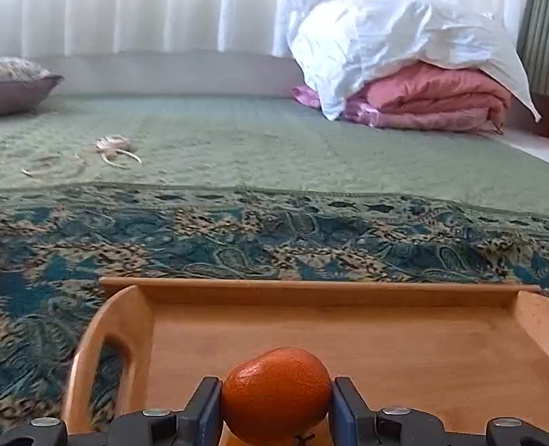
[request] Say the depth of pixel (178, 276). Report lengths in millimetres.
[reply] 440 mm
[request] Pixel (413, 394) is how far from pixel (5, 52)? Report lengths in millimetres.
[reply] 1730 mm
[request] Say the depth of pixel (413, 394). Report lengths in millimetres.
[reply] 298 mm
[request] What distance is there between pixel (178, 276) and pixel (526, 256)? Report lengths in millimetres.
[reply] 371 mm
